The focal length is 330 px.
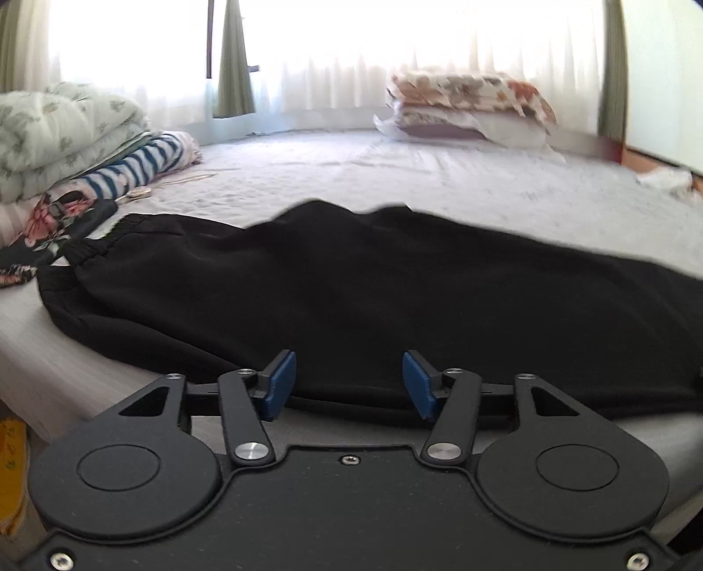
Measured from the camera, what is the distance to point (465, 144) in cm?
120.6

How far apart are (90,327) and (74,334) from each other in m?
0.03

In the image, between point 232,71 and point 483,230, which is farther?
point 232,71

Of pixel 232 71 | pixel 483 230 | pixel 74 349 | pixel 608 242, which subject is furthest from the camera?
pixel 232 71

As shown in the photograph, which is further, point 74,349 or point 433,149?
point 433,149

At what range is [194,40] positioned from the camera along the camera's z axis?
50.77 inches

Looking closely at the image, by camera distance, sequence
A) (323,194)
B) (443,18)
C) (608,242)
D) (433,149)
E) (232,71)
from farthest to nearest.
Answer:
(232,71)
(443,18)
(433,149)
(323,194)
(608,242)

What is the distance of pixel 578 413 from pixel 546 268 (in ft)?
0.79

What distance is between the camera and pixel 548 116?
3.469ft

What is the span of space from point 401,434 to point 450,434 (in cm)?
9.2

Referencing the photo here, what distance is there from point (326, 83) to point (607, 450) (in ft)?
6.29

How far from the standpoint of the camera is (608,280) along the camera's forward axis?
25.0cm

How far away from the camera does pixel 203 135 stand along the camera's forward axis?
162.4 centimetres

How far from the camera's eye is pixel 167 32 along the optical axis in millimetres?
1065

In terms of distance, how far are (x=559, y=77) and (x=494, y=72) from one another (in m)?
0.41

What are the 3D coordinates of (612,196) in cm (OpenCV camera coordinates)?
(68.5, -20.7, 63.6)

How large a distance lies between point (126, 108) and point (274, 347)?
79.9 centimetres

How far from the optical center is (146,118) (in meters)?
0.74

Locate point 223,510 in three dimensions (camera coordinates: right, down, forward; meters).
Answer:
(-0.021, 0.039, 0.041)

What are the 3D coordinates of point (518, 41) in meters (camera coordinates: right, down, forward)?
(0.923, -1.288, 1.281)

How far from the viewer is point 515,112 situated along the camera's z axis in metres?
1.11

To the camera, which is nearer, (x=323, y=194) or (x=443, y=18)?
(x=323, y=194)

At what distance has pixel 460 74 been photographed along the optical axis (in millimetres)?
1123
